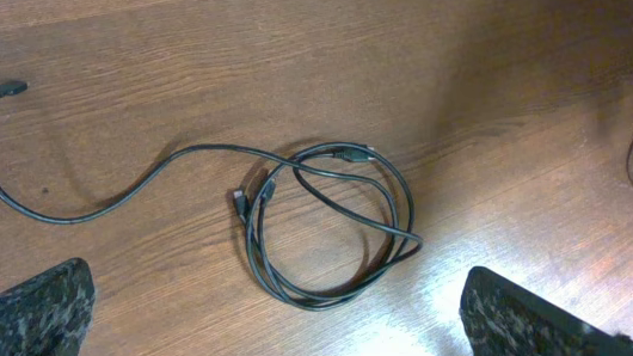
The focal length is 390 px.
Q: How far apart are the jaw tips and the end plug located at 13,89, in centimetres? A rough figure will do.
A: The end plug located at 13,89 sits 38 cm from the gripper's fingertips.
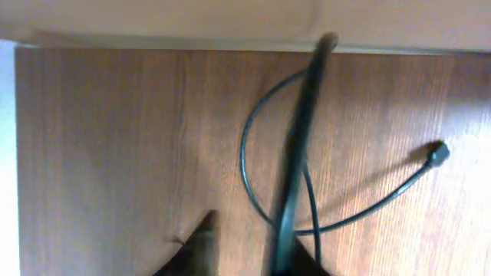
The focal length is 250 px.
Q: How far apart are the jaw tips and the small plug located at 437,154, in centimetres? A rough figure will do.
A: The small plug located at 437,154 sits 23 cm from the gripper's fingertips.
